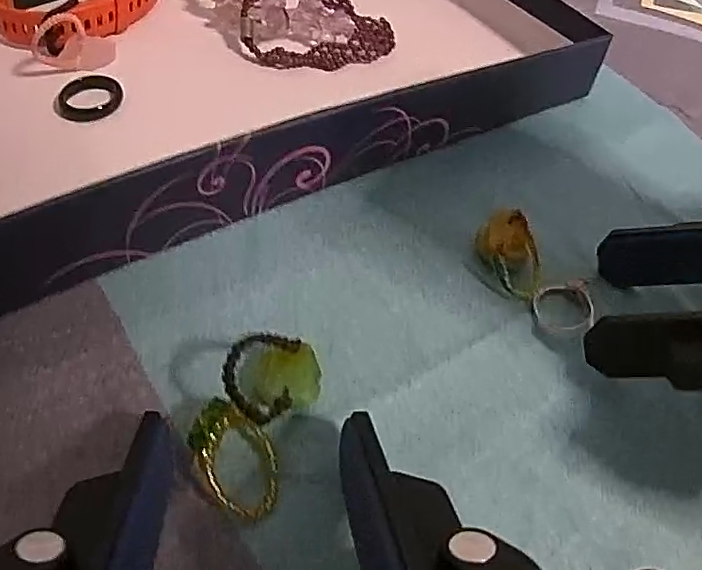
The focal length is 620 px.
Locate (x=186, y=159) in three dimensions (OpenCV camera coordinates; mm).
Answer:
(-37, -29, 136)

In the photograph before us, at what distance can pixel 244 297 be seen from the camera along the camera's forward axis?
0.15 m

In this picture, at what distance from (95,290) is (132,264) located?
0.040ft

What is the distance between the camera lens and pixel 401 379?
0.478ft

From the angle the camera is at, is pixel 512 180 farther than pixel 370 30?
No

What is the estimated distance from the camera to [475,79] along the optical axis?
0.608 feet

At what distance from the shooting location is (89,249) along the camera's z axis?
138 mm

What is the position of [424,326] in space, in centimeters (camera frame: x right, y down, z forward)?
(1.9, 1.1, 15.7)

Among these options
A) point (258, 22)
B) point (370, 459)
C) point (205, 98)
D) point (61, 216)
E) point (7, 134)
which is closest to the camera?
point (370, 459)

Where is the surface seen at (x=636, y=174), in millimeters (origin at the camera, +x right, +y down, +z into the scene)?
(112, -42, 219)

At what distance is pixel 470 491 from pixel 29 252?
113mm

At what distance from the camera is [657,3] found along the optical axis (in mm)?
357

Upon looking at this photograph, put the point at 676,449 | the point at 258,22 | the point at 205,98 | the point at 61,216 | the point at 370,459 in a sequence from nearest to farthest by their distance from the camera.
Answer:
the point at 370,459
the point at 61,216
the point at 676,449
the point at 205,98
the point at 258,22

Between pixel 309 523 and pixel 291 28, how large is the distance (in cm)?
18.3

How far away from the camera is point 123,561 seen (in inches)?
2.96

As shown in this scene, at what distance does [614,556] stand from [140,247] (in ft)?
0.46

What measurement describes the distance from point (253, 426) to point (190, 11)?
0.19 m

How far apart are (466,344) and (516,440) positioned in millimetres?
28

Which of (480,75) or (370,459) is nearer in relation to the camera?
(370,459)

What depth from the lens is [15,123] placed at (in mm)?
177

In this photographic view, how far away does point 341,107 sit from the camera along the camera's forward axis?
0.16 metres

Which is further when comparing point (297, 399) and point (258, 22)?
point (258, 22)

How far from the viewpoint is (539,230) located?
188mm
